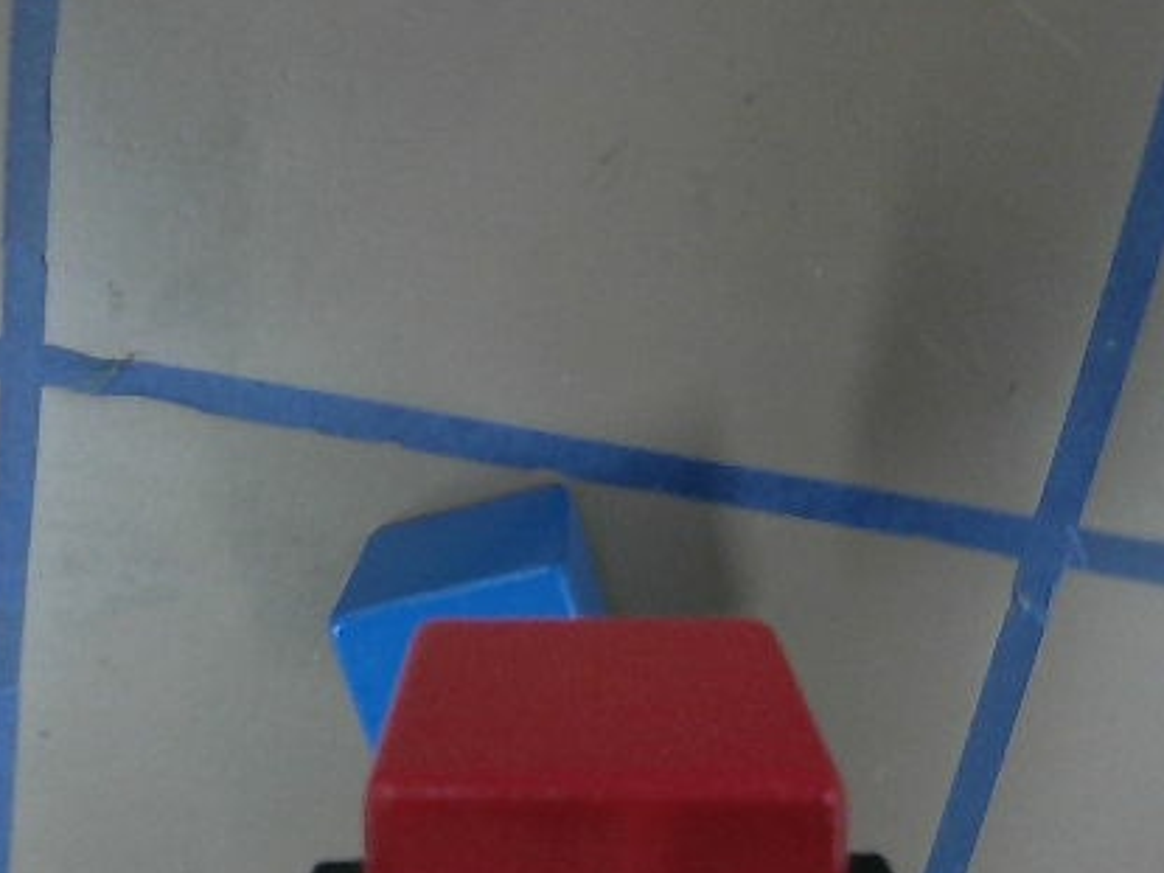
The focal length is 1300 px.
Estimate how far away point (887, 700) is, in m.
0.309
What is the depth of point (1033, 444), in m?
0.289
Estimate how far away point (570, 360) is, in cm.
29.0
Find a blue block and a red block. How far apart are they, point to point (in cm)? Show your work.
Blue block: pixel (464, 596), depth: about 25.5 cm
Red block: pixel (607, 837), depth: about 13.1 cm
Offset in the image plane: about 2.1 cm
Depth offset = 25.5 - 13.1 = 12.4 cm
Distance = sqrt(offset in the image plane^2 + depth offset^2) = sqrt(2.1^2 + 12.4^2) = 12.6 cm
